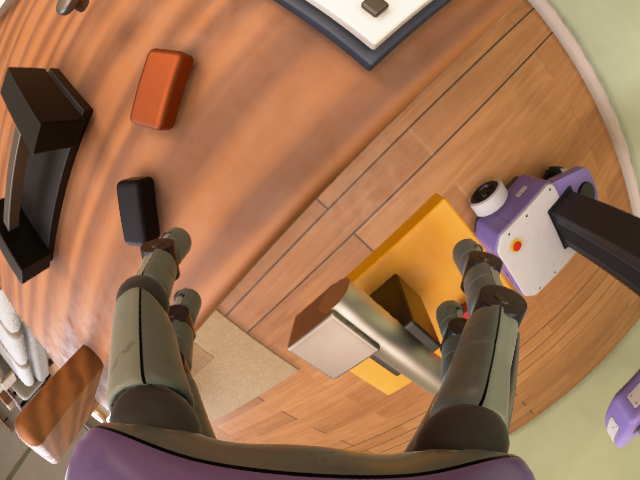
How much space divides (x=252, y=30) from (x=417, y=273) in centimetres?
20.7

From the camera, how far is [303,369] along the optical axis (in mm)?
1275

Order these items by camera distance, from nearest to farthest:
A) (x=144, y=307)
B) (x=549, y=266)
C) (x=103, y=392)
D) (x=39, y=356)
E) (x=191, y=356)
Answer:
(x=144, y=307), (x=191, y=356), (x=103, y=392), (x=549, y=266), (x=39, y=356)

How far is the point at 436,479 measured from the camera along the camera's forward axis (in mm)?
23

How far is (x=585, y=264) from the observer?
3.115 feet

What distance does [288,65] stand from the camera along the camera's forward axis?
155 millimetres

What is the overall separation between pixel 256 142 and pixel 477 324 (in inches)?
6.64

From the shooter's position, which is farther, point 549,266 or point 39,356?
point 39,356

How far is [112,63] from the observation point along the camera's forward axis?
0.154m

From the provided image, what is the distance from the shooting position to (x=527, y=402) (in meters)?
1.347

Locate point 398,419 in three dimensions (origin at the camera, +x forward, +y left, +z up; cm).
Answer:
(140.5, -49.4, -113.0)

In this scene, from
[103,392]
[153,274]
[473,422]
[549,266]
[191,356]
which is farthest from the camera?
[549,266]

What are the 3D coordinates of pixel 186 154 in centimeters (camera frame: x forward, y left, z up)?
(18.2, 10.1, 6.5)

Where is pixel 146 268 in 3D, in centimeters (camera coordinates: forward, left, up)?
(8.2, 6.1, -1.0)

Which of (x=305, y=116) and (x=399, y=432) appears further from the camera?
(x=399, y=432)

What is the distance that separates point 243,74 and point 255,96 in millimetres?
19

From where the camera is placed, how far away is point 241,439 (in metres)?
1.658

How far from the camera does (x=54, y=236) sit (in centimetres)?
21.9

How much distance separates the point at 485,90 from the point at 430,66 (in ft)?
3.007

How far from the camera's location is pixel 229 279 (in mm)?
218

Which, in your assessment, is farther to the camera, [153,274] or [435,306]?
[435,306]

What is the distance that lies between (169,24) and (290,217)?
0.622 ft

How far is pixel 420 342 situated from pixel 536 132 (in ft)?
3.759
